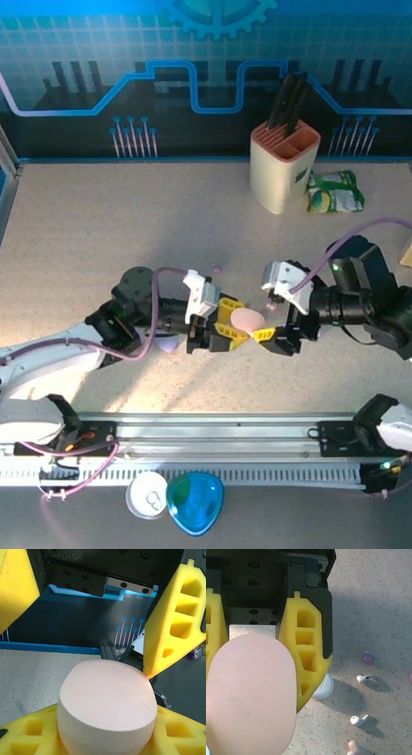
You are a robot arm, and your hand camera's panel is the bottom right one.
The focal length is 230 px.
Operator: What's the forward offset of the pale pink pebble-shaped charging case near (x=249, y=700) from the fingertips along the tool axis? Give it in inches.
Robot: 0.3 in
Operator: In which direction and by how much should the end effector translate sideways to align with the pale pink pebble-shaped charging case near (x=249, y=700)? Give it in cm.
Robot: left: 2.5 cm
